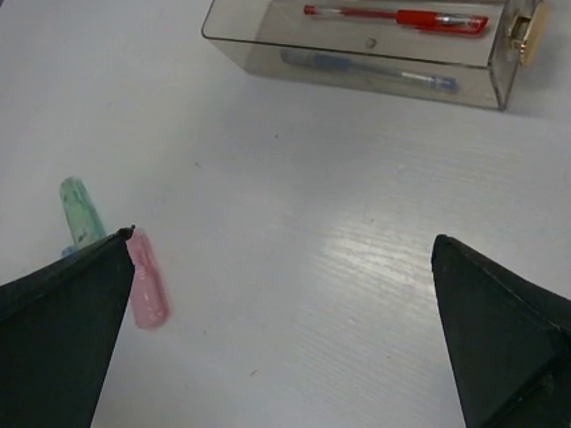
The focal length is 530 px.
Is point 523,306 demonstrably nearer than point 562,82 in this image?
Yes

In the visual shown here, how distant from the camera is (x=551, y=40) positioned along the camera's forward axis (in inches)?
13.00

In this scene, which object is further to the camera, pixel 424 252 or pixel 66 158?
pixel 66 158

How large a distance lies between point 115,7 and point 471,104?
409mm

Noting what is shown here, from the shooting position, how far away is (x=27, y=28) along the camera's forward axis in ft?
2.097

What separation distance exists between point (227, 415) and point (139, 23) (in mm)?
390

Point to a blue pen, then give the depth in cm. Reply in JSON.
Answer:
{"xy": [369, 70], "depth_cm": 34.7}

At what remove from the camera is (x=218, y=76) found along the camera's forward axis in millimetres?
463

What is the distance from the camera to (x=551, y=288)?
0.975 ft

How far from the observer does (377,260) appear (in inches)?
13.84

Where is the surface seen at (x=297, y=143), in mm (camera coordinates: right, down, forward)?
(9, -55, 405)

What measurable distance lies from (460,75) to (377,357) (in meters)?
0.182

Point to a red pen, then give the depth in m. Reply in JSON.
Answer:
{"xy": [396, 16], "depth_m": 0.383}

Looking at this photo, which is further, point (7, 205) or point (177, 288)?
point (7, 205)

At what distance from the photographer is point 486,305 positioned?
0.106 m

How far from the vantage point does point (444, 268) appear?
137 millimetres

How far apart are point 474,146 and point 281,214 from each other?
14.6 centimetres

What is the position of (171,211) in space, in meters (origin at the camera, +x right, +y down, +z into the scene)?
(-0.096, -0.002, 0.450)

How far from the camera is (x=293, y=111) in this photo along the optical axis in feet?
1.361
